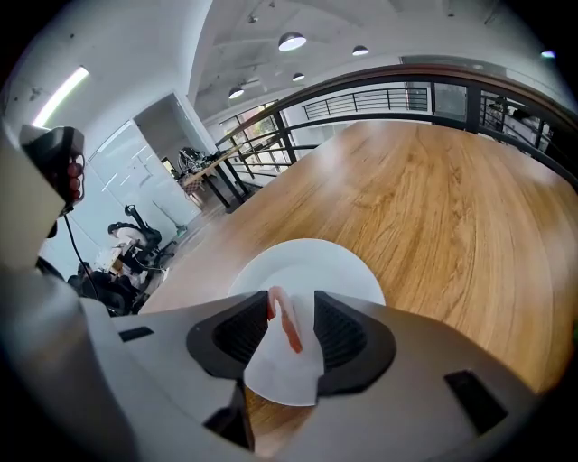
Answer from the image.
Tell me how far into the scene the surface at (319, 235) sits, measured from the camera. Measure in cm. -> ~16.7 centimetres.
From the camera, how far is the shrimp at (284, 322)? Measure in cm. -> ~11.2 centimetres.
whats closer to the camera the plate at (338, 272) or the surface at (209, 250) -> The plate at (338, 272).
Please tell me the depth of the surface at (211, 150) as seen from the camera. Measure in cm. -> ~227.8 centimetres.
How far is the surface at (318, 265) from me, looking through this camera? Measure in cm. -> ~13.9 centimetres.
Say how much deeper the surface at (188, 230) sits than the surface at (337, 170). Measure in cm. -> ~197.0 centimetres.
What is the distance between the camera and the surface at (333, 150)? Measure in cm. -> ~32.7 centimetres.
